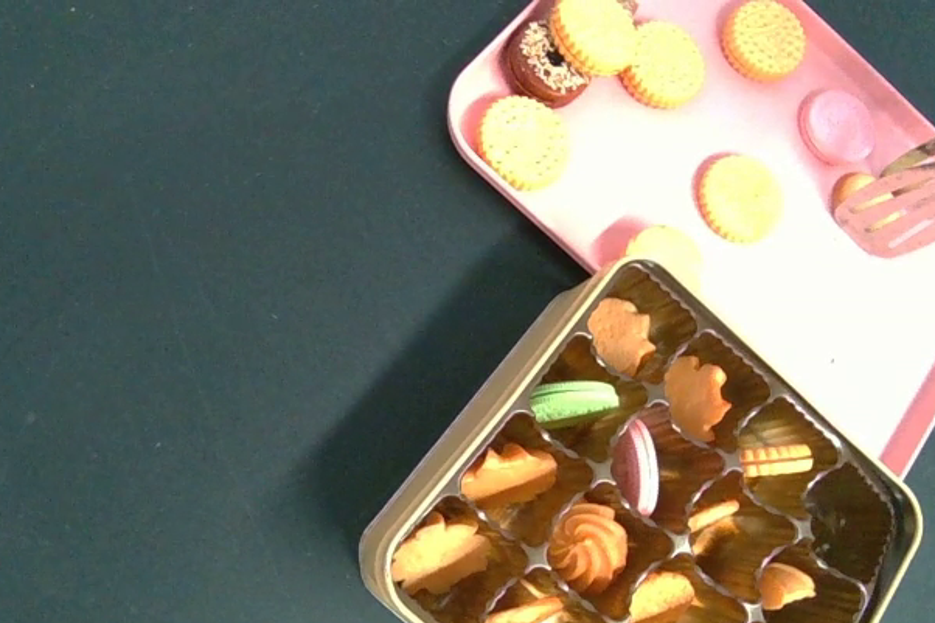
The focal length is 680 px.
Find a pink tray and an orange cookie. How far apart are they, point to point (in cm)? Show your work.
Pink tray: pixel (868, 325), depth ≈ 36.6 cm
Orange cookie: pixel (741, 201), depth ≈ 35.4 cm
Gap in the image plane ≈ 10.0 cm
Depth gap = 36.6 - 35.4 = 1.2 cm
Straight-line distance = sqrt(gap in the image plane^2 + depth gap^2) = sqrt(10.0^2 + 1.2^2) = 10.1 cm
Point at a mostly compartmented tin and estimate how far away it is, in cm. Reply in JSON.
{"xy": [617, 605], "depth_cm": 26.6}
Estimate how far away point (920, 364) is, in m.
0.37
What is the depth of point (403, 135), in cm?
33.0
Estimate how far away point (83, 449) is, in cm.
27.9
